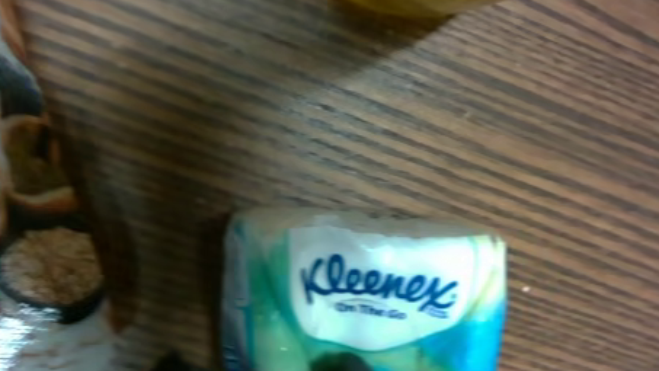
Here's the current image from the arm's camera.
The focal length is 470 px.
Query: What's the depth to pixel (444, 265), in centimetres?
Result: 8.9 centimetres
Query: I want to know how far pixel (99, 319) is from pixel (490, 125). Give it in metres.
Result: 0.094 metres
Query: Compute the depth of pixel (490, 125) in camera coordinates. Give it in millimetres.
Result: 114 millimetres
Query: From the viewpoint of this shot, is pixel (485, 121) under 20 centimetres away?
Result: yes
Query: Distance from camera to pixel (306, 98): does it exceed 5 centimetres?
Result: yes
